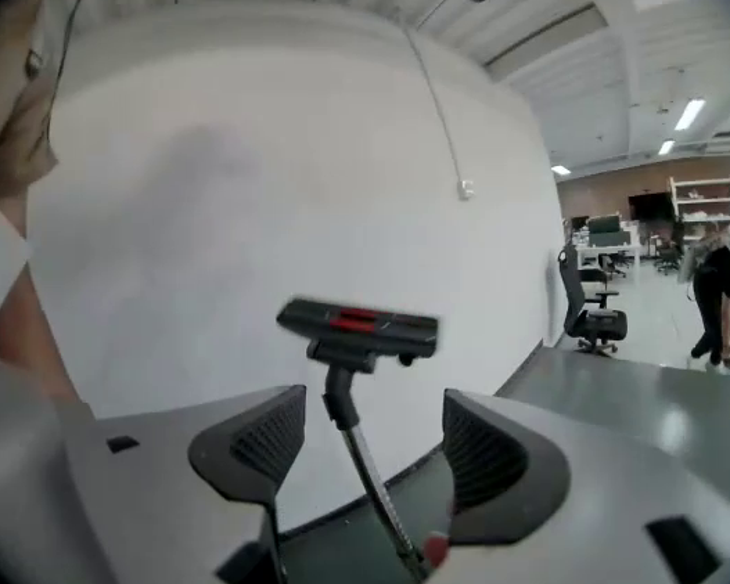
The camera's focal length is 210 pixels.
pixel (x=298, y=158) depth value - 60.3 cm.
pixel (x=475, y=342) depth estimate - 101.6 cm.
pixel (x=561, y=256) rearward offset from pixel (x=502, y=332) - 30.0 cm.
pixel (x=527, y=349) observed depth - 132.6 cm.
